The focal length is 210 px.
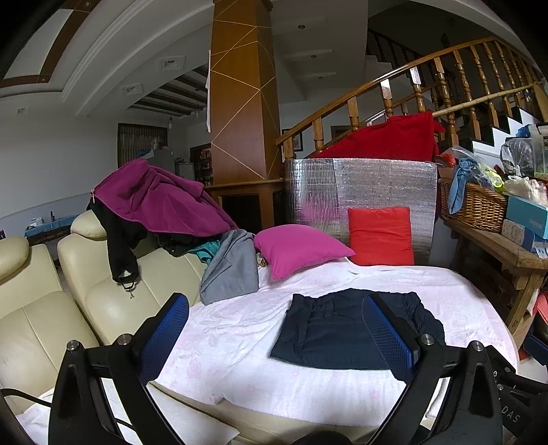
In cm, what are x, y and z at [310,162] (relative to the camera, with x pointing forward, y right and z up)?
(125.0, 23.1, 44.1)

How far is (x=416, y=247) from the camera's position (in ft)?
3.749

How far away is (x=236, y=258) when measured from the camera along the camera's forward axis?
964 mm

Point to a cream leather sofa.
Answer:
[51, 308]

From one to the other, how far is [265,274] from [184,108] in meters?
4.811

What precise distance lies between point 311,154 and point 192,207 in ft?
2.708

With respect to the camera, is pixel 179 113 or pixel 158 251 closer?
pixel 158 251

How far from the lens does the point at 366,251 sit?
1076mm

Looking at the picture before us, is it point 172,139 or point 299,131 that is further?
point 172,139

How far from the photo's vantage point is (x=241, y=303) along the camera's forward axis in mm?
803

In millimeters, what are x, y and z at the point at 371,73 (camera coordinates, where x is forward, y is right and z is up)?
(2653, 1768, 2888)

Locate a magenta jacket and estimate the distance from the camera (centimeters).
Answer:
(161,202), 73.9 centimeters

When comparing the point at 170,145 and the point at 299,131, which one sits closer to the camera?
the point at 299,131

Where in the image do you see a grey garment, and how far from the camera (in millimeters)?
(233, 267), 929 millimeters

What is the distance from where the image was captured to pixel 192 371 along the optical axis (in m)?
0.461

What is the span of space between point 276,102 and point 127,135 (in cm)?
391.6

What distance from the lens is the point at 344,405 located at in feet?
1.112

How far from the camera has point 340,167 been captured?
119.9cm

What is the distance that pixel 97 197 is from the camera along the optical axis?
1.751 feet

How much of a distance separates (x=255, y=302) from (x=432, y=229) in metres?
1.164
